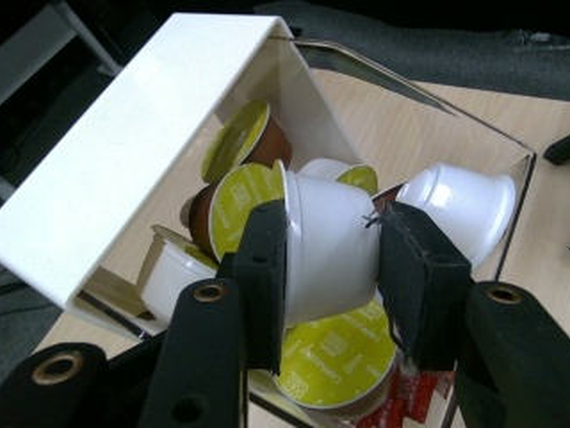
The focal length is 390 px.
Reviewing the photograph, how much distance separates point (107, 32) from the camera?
2.177 meters

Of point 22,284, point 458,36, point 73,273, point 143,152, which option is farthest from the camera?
point 22,284

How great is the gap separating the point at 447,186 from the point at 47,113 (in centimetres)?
236.1

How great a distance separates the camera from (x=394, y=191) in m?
0.182

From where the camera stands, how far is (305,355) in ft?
0.510

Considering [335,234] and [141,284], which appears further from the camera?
[141,284]

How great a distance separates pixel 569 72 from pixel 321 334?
1366 millimetres

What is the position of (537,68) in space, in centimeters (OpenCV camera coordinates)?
(78.9, -45.5, 116.5)

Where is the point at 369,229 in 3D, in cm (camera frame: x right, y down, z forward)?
(2.4, 0.4, 10.7)

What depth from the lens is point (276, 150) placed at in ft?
0.653

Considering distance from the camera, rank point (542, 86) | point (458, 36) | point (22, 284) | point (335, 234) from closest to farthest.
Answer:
point (335, 234) < point (542, 86) < point (458, 36) < point (22, 284)

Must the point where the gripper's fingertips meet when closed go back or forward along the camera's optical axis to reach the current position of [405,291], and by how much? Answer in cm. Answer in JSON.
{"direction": "back", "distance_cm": 2.8}

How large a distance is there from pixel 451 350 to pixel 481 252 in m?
0.074

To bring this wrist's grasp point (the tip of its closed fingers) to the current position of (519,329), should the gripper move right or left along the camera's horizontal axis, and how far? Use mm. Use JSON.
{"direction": "right", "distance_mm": 22}

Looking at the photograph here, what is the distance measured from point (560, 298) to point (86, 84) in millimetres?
2309

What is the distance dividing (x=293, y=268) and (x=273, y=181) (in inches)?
3.77

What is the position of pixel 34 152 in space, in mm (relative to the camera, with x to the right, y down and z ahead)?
(-1195, -294, 1896)

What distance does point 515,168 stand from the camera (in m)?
0.155

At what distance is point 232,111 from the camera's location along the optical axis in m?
0.224

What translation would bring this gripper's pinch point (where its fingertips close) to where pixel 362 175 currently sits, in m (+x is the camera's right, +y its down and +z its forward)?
(0.026, -0.028, 0.091)

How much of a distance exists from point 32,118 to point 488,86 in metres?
2.154

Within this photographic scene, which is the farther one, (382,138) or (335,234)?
(382,138)

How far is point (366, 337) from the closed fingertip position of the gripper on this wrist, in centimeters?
5.8

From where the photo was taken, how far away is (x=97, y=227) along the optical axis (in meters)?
0.133

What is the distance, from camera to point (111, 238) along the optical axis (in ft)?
0.420

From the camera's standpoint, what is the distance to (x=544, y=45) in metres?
1.198

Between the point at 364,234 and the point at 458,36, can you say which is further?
the point at 458,36
